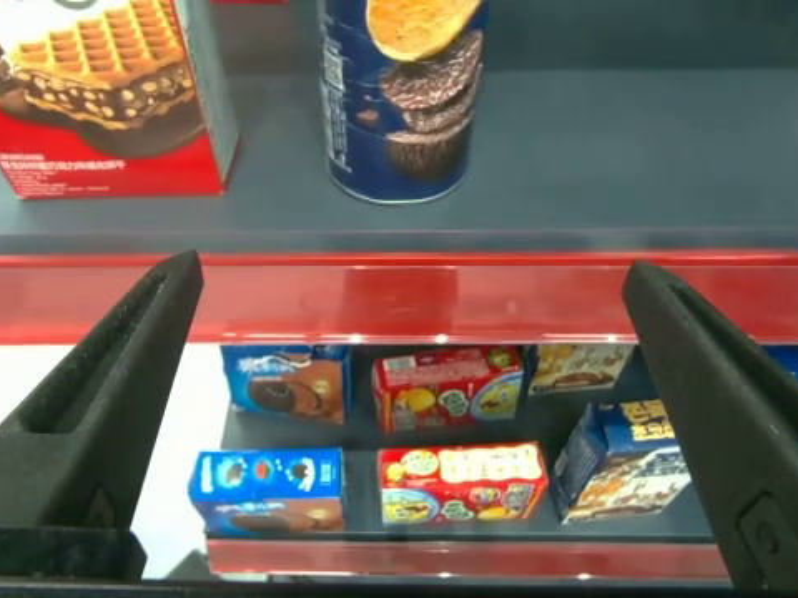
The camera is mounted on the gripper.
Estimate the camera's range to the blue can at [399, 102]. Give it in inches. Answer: 7.9 in
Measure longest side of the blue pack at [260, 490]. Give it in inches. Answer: 5.2 in
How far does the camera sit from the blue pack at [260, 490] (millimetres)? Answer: 467 mm
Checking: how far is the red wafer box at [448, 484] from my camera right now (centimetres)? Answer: 47.1 cm
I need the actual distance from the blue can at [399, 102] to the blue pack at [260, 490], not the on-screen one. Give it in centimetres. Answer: 37.1 cm
